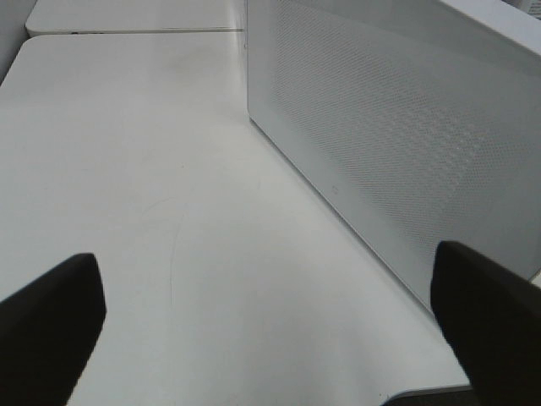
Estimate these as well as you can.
**The surface at <439, 260>: more than 50 millimeters from the lens or not?**
yes

**depth of the surface at <287, 90>
Use millimeters.**
444

**What's the distance from my viewpoint to the surface at <43, 220>, in millimeters?**
446

**What depth does the camera see the surface at <122, 372> at, in millimeters?**
347

